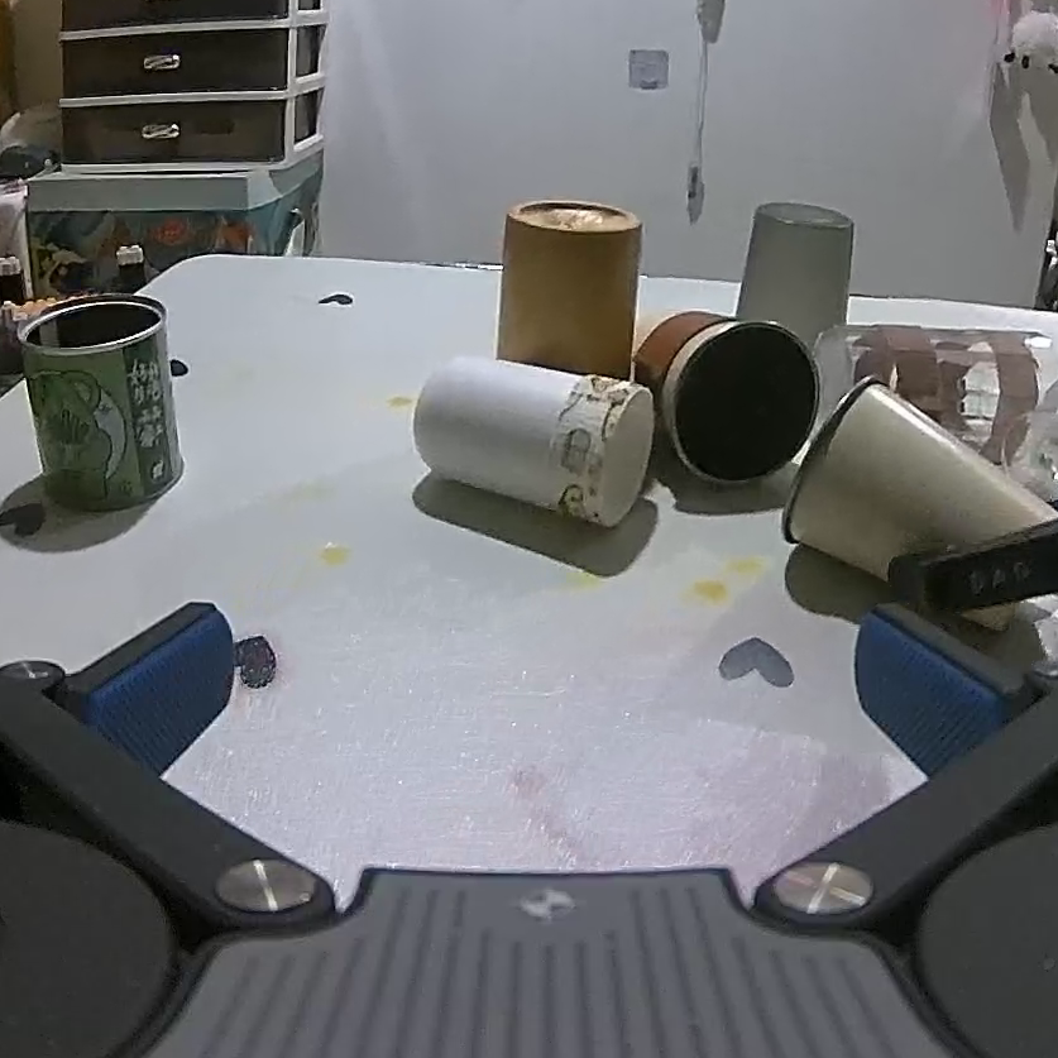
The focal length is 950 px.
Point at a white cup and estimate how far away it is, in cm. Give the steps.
Position in the image: (542, 437)
Endpoints: (516, 498), (548, 371)
Span in pixels = sqrt((548 - 516)^2 + (498 - 371)^2) = 131 px
Actual span: about 5.6 cm
Depth = focal length * actual span / span in pixels = 950 * 5.6 / 131 = 40.6 cm
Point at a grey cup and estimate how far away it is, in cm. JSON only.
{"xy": [802, 249], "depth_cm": 51.0}
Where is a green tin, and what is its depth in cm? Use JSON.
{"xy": [100, 386], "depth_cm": 37.6}
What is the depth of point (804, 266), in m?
0.513
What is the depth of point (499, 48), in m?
1.237
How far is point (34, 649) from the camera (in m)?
0.306
